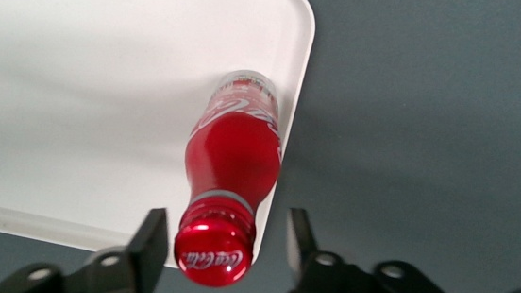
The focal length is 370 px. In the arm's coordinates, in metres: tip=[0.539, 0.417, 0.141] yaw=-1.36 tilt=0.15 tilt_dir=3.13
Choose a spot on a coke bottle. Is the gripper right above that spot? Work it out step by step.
Coke bottle: pixel (230, 159)
Where the gripper would land: (223, 226)
Error right in the picture ≈ 0.003 m
Error up in the picture ≈ 0.024 m
Picture right, in the arm's axes = (cos(yaw), sin(yaw)) = (cos(-1.36), sin(-1.36)) = (0.209, -0.978)
Picture up, in the arm's axes = (-sin(yaw), cos(yaw)) = (0.978, 0.209)
Move = error right · picture right + error up · picture up = 0.003 · (0.209, -0.978) + 0.024 · (0.978, 0.209) = (0.024, 0.002) m
Target = tip + move = (0.539, 0.417) + (0.024, 0.002) = (0.563, 0.419) m
Distance to move = √(0.024² + 0.002²) = 0.024 m
Lined up (within 0.02 m)? 0.024 ≥ 0.02, so no
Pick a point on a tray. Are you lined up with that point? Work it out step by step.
Tray: pixel (82, 63)
Where the gripper would land: (223, 226)
Error right in the picture ≈ -0.128 m
Error up in the picture ≈ 0.045 m
Picture right, in the arm's axes = (cos(yaw), sin(yaw)) = (cos(-1.36), sin(-1.36)) = (0.209, -0.978)
Picture up, in the arm's axes = (-sin(yaw), cos(yaw)) = (0.978, 0.209)
Move = error right · picture right + error up · picture up = -0.128 · (0.209, -0.978) + 0.045 · (0.978, 0.209) = (0.017, 0.135) m
Target = tip + move = (0.539, 0.417) + (0.017, 0.135) = (0.556, 0.552) m
Distance to move = √(0.017² + 0.135²) = 0.136 m
Lined up (within 0.02 m)? 0.136 ≥ 0.02, so no
